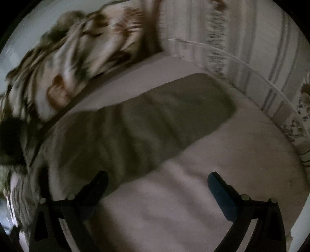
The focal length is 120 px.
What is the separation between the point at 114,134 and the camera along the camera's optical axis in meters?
0.204

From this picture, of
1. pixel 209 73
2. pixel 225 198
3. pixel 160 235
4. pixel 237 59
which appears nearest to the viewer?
pixel 225 198

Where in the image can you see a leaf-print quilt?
[64, 57]

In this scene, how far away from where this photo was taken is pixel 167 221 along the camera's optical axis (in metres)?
0.154

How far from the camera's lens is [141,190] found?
0.605 feet

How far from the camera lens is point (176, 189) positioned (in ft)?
0.578

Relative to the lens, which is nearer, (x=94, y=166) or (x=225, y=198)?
(x=225, y=198)

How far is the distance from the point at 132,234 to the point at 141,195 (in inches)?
3.05

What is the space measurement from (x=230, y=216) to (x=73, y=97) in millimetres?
435

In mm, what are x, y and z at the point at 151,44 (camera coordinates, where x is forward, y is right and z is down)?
(360, -22, -357)

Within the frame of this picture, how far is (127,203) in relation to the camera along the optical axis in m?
0.176

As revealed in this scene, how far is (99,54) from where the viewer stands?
271 mm

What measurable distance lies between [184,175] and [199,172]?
2.6cm

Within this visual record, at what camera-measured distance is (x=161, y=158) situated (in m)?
0.194

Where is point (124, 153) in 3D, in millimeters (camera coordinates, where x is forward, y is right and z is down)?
(188, -54, 27)

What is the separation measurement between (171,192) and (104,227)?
145 mm

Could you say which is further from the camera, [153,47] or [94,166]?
[153,47]

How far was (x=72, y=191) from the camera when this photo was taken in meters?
0.129
